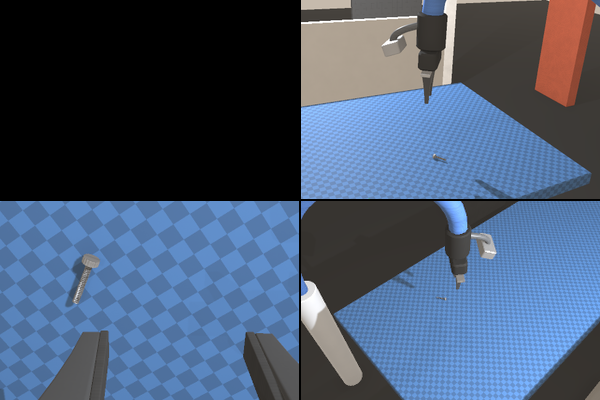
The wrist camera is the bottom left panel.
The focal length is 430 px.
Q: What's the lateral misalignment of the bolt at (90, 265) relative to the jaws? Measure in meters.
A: 0.037m left
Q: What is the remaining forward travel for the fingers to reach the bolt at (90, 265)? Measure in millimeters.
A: 111mm
